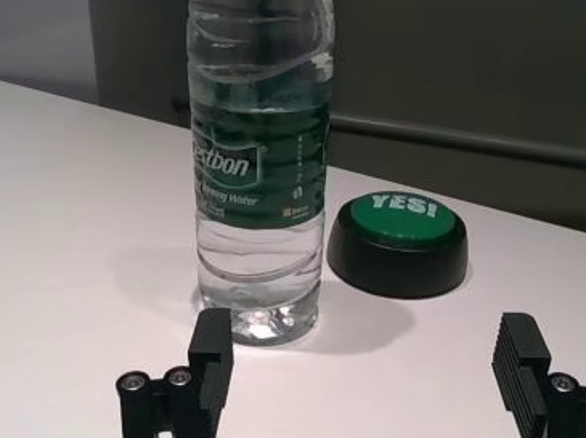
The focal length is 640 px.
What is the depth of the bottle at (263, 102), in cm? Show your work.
True span ≈ 5.6 cm
Edge pixels: (190, 102), (329, 102)
Span in the image = 329 - 190 = 139 px
Distance = focal length × true span / span in the image = 640 × 5.6 / 139 = 25.8 cm
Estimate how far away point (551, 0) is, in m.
0.73
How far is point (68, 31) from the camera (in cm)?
59.9
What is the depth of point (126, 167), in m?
0.48
